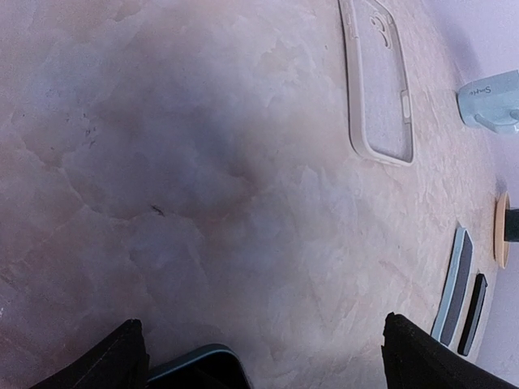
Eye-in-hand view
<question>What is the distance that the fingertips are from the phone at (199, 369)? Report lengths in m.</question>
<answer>Distance is 0.036 m.</answer>
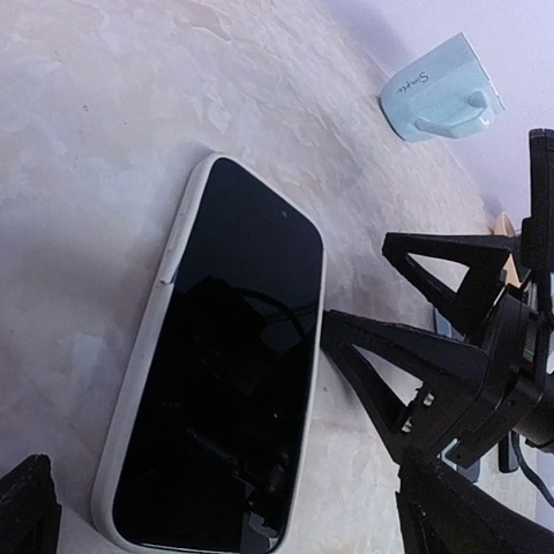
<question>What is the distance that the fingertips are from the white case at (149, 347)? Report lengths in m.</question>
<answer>Distance is 0.047 m.</answer>
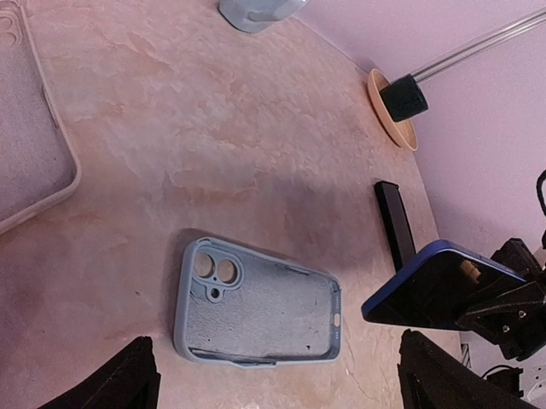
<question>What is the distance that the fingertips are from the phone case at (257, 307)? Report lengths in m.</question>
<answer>Distance is 0.110 m.</answer>
